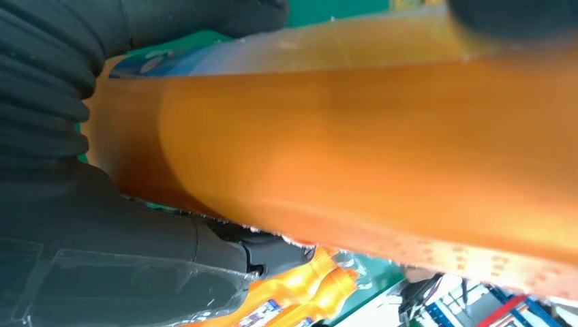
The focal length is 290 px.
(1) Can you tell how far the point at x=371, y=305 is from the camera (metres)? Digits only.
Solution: 0.726
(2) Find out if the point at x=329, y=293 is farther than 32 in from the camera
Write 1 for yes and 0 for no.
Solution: 0
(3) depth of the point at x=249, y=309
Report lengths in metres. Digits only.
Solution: 0.342
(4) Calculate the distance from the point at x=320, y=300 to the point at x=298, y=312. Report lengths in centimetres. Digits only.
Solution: 3.7
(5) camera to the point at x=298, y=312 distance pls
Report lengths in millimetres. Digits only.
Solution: 415
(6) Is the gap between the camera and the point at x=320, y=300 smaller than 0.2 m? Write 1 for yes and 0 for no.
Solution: 0
